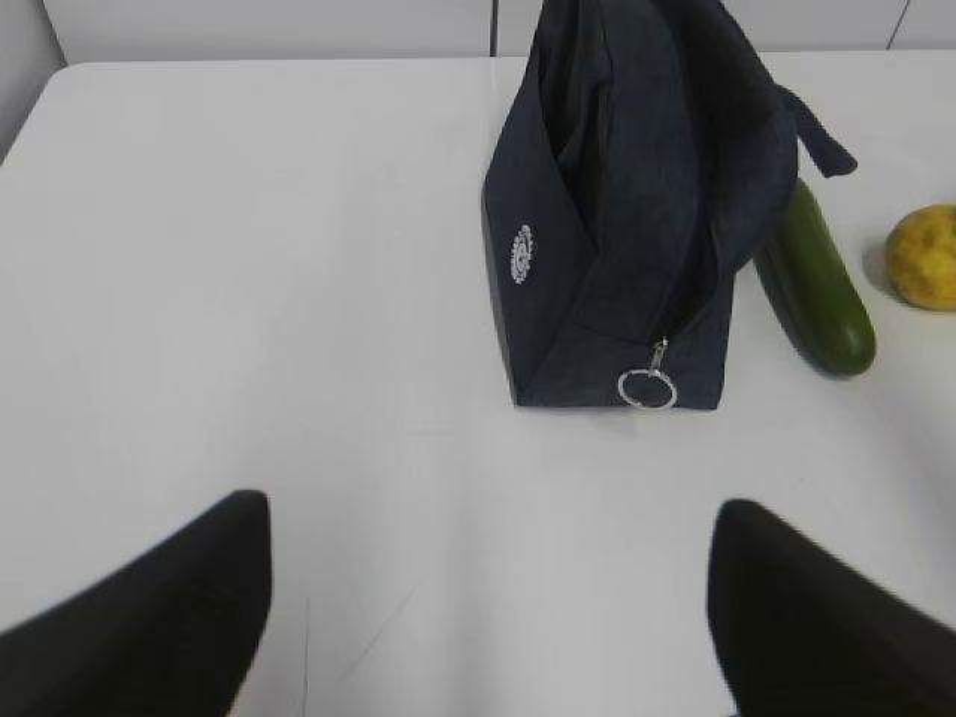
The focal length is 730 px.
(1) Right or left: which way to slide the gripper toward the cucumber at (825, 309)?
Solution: right
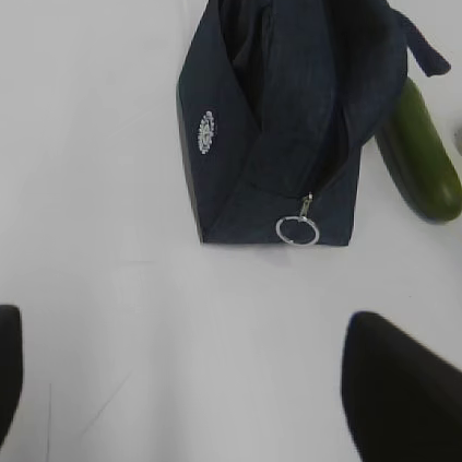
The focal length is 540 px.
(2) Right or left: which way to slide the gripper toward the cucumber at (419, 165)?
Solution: right
